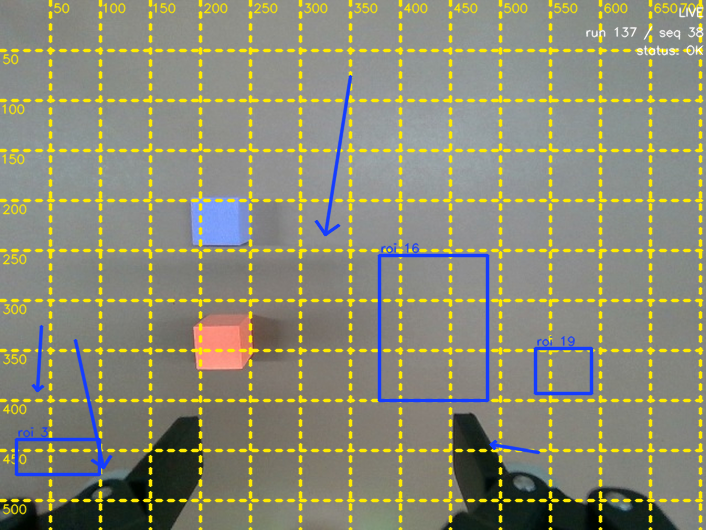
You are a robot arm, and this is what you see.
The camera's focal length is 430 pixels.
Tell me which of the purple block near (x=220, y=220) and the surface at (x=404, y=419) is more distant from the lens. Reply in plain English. The surface at (x=404, y=419) is farther.
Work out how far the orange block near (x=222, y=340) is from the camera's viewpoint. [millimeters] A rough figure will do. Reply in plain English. Estimated at 562 millimetres.
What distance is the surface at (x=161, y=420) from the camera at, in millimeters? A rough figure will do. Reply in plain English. Roughly 652 millimetres.
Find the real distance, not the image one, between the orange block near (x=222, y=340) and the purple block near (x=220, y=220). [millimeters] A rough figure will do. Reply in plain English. Close to 158 millimetres.
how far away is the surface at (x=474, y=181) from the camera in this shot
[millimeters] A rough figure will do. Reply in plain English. The surface at (x=474, y=181) sits about 584 millimetres away.
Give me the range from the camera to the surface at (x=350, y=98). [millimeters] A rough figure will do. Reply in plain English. Its depth is about 568 millimetres.
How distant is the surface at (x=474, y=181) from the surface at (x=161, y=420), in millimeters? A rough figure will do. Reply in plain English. Somewhere around 585 millimetres.
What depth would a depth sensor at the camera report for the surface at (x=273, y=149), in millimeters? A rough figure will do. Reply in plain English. Roughly 581 millimetres from the viewpoint.
